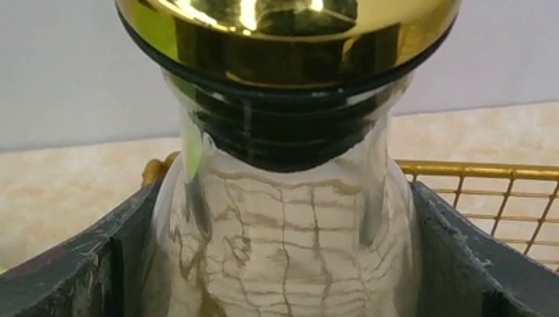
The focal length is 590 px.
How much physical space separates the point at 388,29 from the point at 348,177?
0.109ft

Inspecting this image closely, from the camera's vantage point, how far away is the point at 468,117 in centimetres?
47.4

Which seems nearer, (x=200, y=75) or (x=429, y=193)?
(x=200, y=75)

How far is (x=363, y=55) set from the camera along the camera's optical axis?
2.51 inches

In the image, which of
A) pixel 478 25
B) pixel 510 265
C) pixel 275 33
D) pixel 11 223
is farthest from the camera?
pixel 11 223

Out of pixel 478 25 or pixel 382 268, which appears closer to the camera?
pixel 382 268

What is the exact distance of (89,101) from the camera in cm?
45.2

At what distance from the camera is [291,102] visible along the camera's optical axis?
6.9 centimetres

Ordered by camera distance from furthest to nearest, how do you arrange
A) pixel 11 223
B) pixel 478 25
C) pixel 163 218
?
pixel 11 223 > pixel 478 25 > pixel 163 218

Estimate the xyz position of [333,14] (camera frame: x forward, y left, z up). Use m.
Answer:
(0.062, -0.006, 0.015)

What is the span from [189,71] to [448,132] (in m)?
0.424

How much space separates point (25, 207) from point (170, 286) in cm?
38.9

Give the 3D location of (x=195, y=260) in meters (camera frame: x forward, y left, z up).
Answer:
(0.100, 0.014, -0.017)

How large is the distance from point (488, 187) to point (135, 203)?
0.355m

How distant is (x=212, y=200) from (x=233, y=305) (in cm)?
1.9

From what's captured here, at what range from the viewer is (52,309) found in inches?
3.03

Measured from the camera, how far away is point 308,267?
97 millimetres

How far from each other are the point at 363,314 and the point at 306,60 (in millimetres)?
56

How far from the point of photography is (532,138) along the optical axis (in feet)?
1.498

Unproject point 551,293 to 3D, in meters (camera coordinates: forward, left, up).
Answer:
(0.082, -0.038, -0.019)

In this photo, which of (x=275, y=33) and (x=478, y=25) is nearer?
(x=275, y=33)

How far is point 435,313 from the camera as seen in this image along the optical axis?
109mm

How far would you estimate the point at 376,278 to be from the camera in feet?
0.340
